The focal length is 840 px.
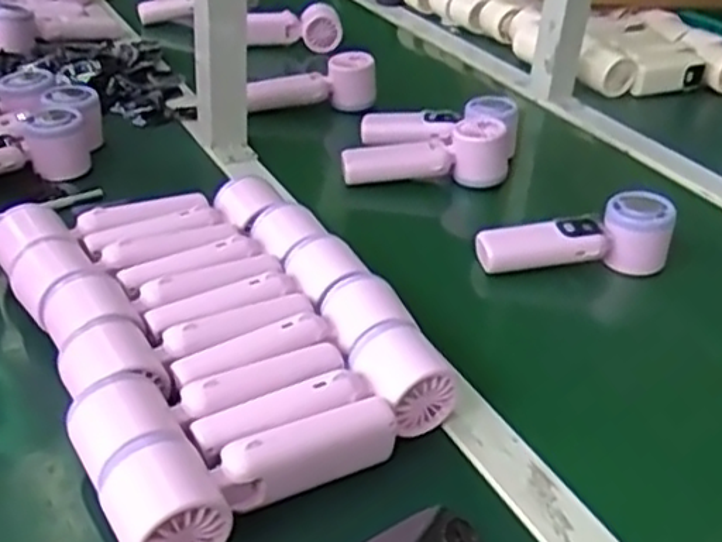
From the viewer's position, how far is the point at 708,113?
1.138m

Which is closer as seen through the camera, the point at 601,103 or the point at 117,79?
the point at 117,79

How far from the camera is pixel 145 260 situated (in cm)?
61.7

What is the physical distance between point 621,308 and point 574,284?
0.177 feet

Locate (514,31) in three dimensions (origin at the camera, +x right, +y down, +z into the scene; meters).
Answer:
(0.217, -0.339, 1.190)

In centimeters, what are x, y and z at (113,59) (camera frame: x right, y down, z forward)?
(-30.2, -25.7, 101.8)

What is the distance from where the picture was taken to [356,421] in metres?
0.484

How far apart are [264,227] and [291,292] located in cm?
8.0

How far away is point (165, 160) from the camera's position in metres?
0.881

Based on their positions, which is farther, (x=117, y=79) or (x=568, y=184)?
(x=568, y=184)

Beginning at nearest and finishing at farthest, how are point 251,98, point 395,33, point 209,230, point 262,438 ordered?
point 262,438 < point 209,230 < point 251,98 < point 395,33

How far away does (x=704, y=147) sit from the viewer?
1.144 metres

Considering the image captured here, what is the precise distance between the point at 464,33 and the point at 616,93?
0.982ft

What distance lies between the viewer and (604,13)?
124.2 centimetres

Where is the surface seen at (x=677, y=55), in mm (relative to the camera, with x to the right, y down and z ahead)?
(426, -290, 1131)

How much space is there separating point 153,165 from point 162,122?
0.079 m

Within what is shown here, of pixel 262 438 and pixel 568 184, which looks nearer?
pixel 262 438

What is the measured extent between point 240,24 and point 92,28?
35.1 centimetres

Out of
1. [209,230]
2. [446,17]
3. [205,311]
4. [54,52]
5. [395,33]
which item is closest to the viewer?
[205,311]

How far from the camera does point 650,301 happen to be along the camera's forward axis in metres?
0.757

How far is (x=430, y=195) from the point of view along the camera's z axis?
2.852ft

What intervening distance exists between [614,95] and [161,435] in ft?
2.749

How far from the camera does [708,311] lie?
2.503 ft
